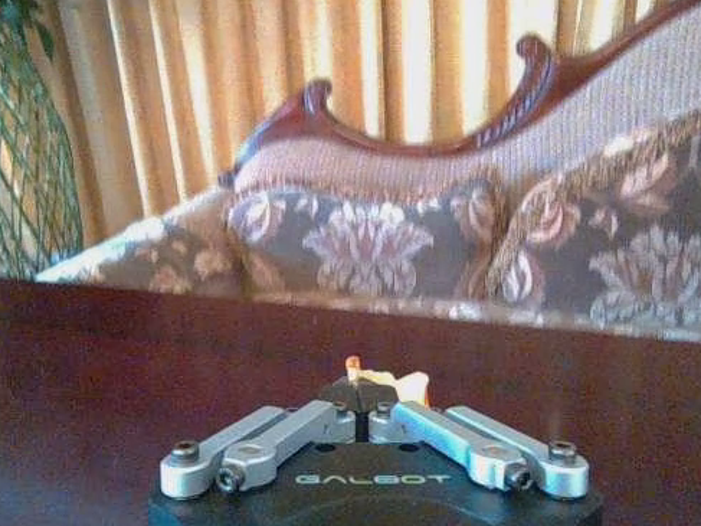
<question>Between the spot at [431, 9] and the spot at [133, 507], which is nearer the lens?
a) the spot at [133, 507]
b) the spot at [431, 9]</question>
<answer>a) the spot at [133, 507]</answer>
<question>Report the depth value at the spot at [635, 238].
a) 12.9 feet
b) 7.0 feet
c) 2.1 feet
d) 3.8 feet</question>
<answer>d) 3.8 feet</answer>
<question>Range to the spot at [225, 97]?
a) 4.4 feet
b) 2.6 feet
c) 12.4 feet
d) 7.4 feet</question>
<answer>d) 7.4 feet</answer>
